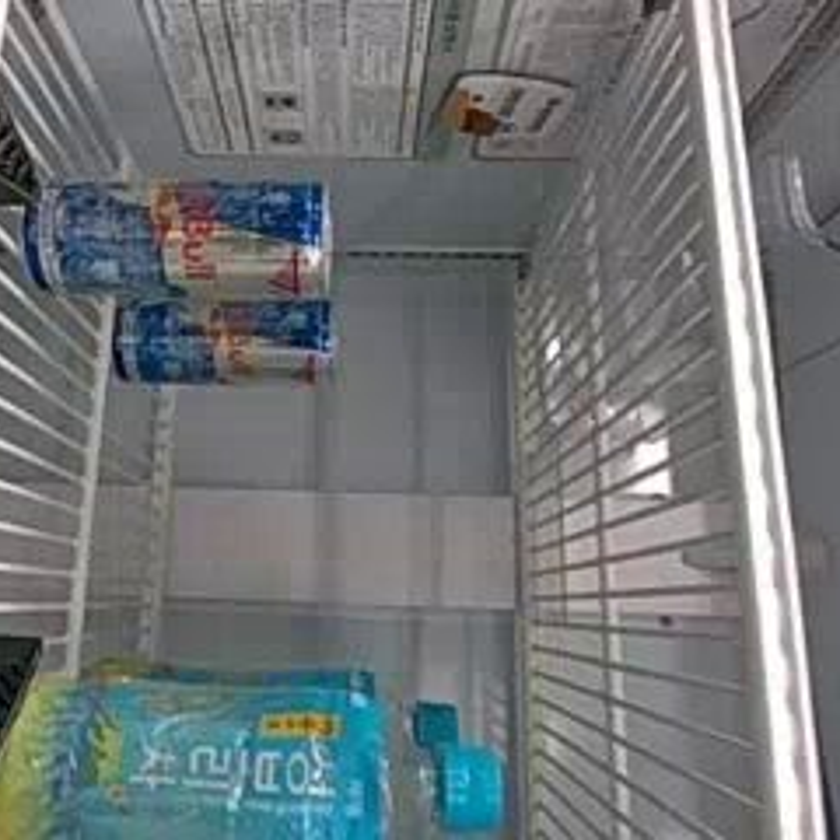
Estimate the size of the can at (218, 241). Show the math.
True span ≈ 12.9 cm
Endpoints: (26, 241), (327, 241)
Apparent span = 327 - 26 = 301 px
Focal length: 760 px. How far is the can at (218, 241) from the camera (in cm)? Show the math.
Depth = focal length * true span / apparent span = 760 * 12.9 / 301 = 32.6 cm
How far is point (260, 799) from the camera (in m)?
0.267
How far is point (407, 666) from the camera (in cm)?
56.8
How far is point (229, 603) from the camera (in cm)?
57.7
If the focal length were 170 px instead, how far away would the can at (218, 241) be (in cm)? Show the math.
Depth = focal length * true span / apparent span = 170 * 12.9 / 301 = 7.3 cm
